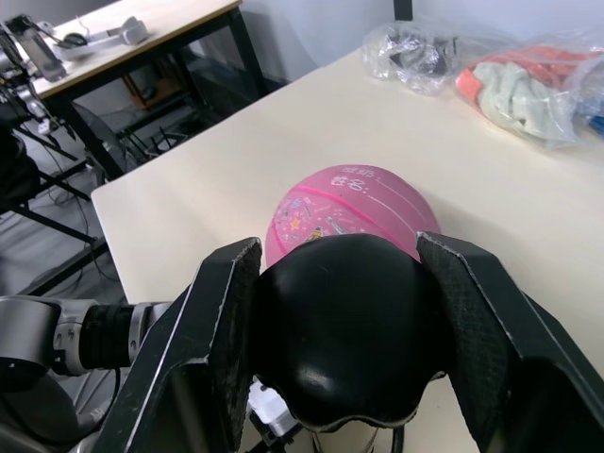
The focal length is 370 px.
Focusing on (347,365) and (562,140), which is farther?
(562,140)

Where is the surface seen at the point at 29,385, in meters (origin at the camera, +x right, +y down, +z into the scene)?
(-0.241, 0.144, 0.322)

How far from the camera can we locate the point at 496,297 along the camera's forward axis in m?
0.063

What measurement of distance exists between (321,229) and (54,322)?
10.09 inches

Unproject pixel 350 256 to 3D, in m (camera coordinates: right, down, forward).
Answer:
(0.011, 0.008, 0.084)

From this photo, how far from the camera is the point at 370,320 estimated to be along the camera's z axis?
0.238 ft

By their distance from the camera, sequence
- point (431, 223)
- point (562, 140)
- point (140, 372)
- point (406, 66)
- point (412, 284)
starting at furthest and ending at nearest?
point (406, 66), point (562, 140), point (431, 223), point (412, 284), point (140, 372)

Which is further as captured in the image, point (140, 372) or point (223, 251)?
point (223, 251)

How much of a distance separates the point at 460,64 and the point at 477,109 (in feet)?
0.372

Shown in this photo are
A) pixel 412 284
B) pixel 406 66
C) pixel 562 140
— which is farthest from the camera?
pixel 406 66

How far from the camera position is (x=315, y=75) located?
2.924 feet

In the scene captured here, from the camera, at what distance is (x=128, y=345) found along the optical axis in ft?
1.087

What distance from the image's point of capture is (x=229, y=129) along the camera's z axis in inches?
32.02

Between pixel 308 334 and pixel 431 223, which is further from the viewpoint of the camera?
pixel 431 223

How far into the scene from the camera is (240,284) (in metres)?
0.076

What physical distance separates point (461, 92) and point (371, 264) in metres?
0.658

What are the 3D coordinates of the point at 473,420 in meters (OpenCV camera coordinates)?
(0.032, 0.037, 0.068)

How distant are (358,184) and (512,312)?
0.265 metres

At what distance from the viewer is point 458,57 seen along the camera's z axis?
0.682 metres

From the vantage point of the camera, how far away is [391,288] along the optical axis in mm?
78

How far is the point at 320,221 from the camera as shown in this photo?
1.020 ft

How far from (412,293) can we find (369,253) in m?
0.013
